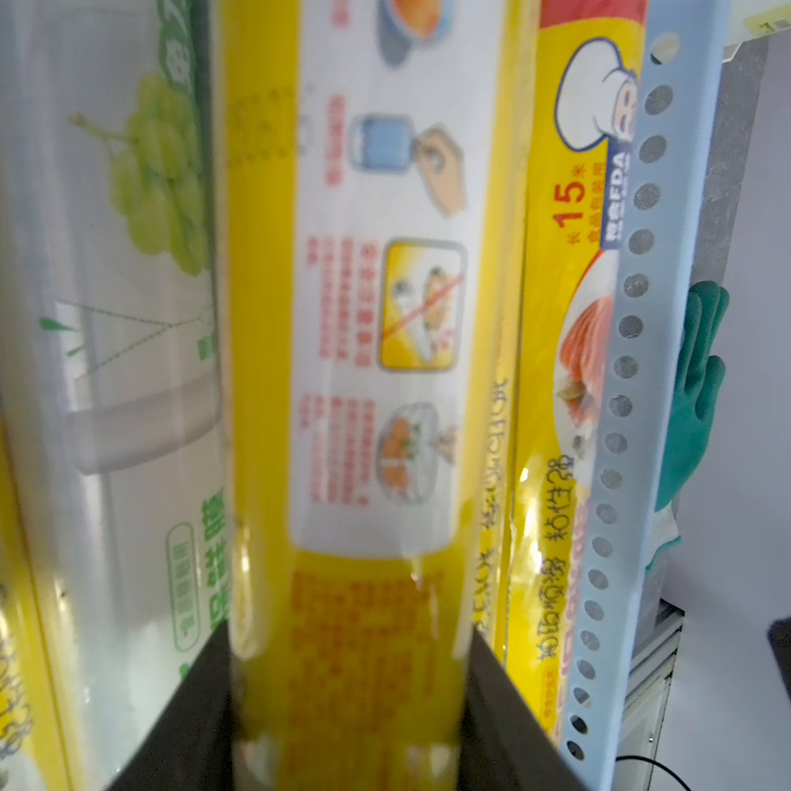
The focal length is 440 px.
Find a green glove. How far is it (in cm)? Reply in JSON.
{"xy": [699, 374], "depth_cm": 34.7}
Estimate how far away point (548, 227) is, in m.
0.117
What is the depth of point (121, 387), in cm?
9.6
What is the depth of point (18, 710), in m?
0.097
